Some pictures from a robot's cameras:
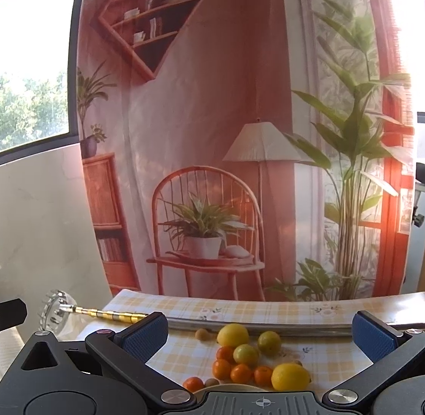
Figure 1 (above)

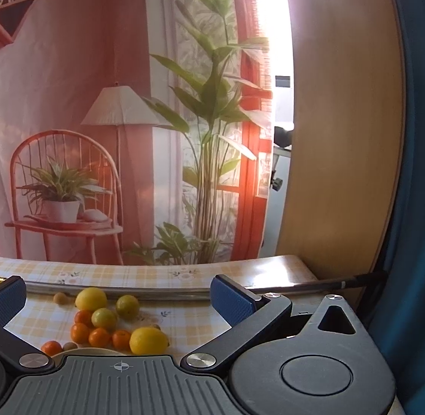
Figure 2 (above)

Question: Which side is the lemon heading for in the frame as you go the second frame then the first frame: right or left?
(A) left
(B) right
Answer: (B)

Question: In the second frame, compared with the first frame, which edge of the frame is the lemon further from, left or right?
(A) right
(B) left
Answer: (A)

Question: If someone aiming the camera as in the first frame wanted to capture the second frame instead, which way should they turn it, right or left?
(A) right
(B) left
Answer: (A)

